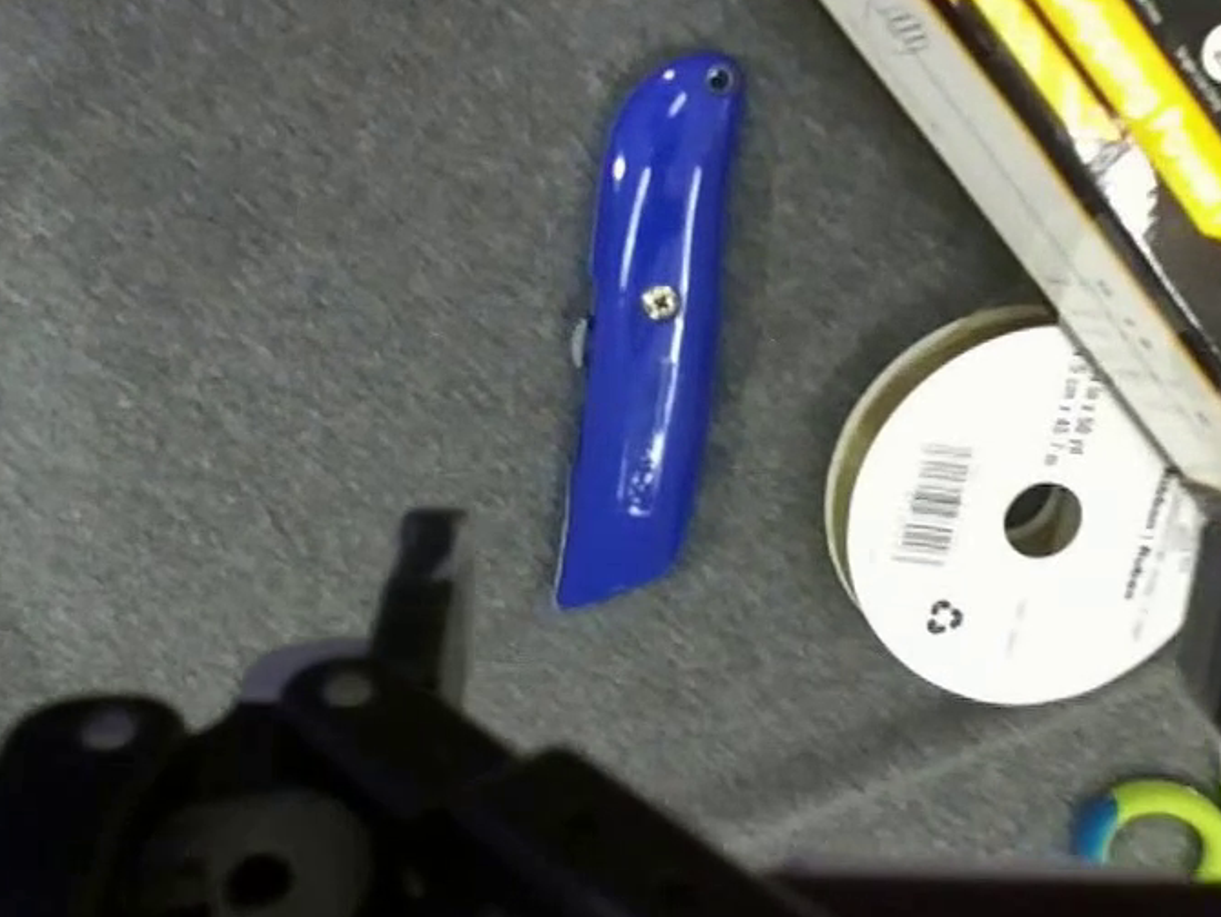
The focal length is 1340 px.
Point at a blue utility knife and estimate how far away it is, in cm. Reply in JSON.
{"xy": [653, 329], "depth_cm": 32.0}
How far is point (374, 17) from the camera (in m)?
0.30
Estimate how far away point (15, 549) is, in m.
0.34
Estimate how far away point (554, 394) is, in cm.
33.6
